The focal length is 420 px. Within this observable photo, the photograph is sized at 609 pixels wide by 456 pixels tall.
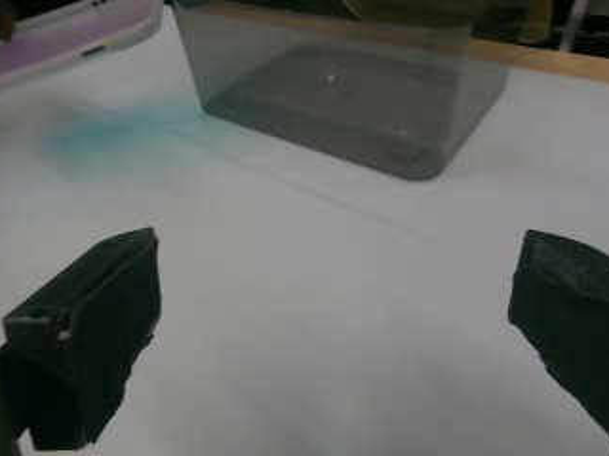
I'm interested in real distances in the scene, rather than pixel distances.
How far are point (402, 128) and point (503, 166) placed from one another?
0.081 metres

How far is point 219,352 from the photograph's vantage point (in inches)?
7.91

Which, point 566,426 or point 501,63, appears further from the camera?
point 501,63

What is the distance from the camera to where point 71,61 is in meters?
0.251

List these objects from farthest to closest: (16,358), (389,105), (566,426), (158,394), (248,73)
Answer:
(248,73)
(389,105)
(158,394)
(566,426)
(16,358)

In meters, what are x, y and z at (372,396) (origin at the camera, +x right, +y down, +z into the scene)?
(0.029, 0.073, 0.180)

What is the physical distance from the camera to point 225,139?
335 millimetres

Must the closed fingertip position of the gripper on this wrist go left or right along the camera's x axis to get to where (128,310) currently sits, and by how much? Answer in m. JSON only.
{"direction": "left", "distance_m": 0.038}

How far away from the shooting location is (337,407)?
6.99 inches

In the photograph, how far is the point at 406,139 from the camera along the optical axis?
0.842 ft

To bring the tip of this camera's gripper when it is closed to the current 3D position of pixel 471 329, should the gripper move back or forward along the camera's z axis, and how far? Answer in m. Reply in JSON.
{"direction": "forward", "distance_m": 0.085}

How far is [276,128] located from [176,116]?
0.364 feet

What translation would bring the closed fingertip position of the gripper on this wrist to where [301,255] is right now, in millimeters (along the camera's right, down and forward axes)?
(-7, 10, 127)

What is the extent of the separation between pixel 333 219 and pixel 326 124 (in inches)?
2.83

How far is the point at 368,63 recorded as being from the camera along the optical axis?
0.782 ft

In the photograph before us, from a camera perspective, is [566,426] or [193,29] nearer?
[566,426]

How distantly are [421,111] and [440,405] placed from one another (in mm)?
156

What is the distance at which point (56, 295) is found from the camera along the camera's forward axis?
0.063 m

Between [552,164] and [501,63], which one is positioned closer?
[552,164]

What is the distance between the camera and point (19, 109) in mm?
416

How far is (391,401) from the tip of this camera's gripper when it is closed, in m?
0.099

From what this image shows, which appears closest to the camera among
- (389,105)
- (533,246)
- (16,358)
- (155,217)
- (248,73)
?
(16,358)

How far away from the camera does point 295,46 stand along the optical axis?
260mm

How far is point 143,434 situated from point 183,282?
8.2 cm

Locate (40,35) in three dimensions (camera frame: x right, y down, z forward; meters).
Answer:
(-0.193, -0.142, 0.295)

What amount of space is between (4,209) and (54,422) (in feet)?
0.988

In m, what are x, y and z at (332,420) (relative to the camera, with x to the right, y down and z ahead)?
(0.012, 0.081, 0.174)
